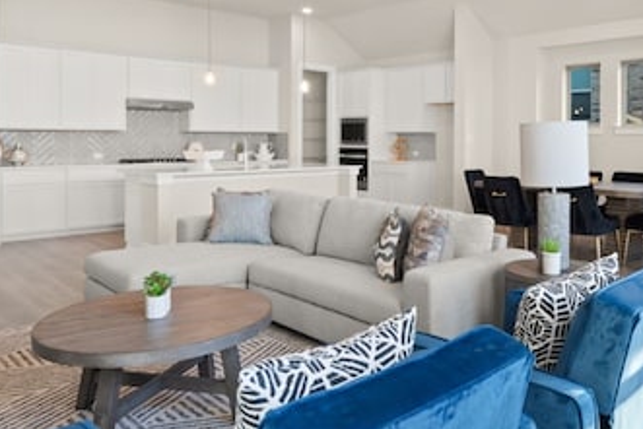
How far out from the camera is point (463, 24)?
746 cm

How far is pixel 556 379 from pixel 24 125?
24.0ft

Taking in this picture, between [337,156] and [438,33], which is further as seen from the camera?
[337,156]

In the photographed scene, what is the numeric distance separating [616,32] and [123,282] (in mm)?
5734

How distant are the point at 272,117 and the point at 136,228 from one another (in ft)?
13.0

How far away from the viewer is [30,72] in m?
7.40

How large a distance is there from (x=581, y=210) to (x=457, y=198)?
3.09 metres

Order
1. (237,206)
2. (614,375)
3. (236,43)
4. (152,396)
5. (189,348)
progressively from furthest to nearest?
1. (236,43)
2. (237,206)
3. (152,396)
4. (189,348)
5. (614,375)

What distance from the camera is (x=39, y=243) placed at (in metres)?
7.30

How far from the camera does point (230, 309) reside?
278cm

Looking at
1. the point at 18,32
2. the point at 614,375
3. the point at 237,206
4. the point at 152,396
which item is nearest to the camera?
the point at 614,375

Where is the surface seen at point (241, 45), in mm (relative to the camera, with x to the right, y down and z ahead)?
(-1181, -2621, 9275)

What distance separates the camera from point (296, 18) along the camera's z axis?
901 cm

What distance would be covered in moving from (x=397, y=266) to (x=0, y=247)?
5.34m

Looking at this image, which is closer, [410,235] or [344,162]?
[410,235]

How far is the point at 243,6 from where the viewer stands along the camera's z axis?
343 inches

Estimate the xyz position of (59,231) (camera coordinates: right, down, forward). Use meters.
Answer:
(-3.00, 0.15, 7.75)

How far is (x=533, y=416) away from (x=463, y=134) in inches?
253

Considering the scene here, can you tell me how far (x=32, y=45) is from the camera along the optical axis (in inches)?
294

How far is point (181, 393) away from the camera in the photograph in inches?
117

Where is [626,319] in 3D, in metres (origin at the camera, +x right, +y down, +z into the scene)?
(0.75, 0.26, 1.40)

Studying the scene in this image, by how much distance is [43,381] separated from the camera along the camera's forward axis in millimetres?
3264

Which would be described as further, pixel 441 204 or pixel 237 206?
pixel 441 204
